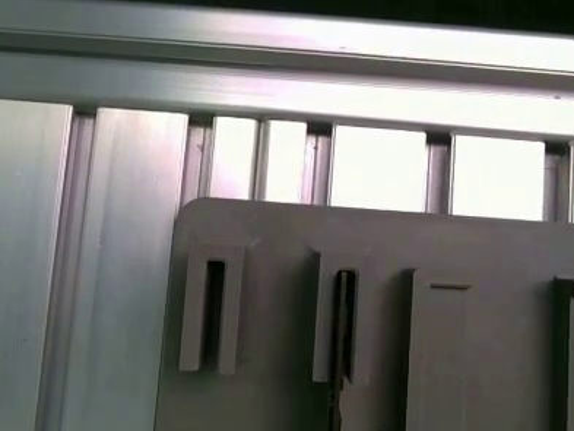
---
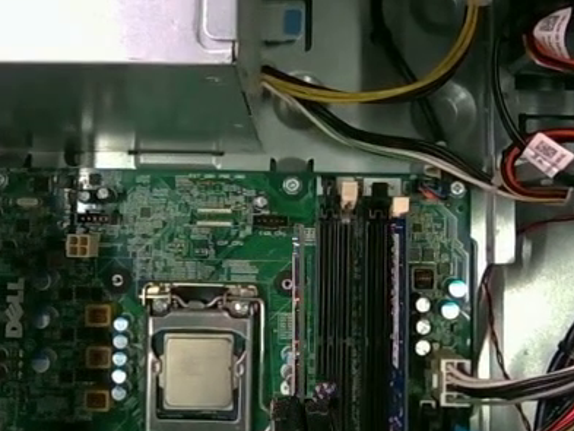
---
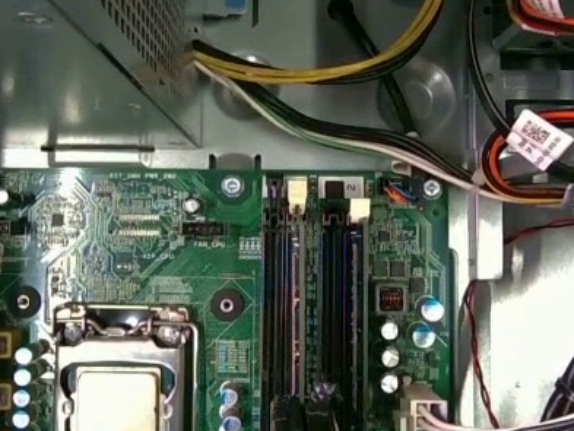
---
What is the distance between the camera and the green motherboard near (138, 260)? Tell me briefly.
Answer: 212 millimeters.
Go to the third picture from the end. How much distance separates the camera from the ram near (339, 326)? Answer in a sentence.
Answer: I'd say 163 millimeters.
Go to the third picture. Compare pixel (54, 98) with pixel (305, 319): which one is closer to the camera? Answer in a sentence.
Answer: The closer one is pixel (54, 98).
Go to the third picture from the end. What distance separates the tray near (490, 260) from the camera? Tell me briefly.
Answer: Somewhere near 182 millimeters.
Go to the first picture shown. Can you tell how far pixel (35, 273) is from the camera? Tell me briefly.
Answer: Somewhere near 182 millimeters.
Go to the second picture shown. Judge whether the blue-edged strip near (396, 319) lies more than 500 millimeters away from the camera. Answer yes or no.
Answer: No
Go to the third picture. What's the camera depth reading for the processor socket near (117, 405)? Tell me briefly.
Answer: 204 millimeters from the camera.
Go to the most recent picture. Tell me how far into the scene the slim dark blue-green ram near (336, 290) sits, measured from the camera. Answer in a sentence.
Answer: It's about 205 millimeters away.
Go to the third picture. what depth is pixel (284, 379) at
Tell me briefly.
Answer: 205 millimeters or so.
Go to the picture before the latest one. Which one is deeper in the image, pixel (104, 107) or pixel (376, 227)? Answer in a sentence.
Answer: Pixel (376, 227) is the farther one.
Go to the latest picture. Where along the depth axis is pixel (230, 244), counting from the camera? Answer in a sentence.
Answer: It's about 212 millimeters away.
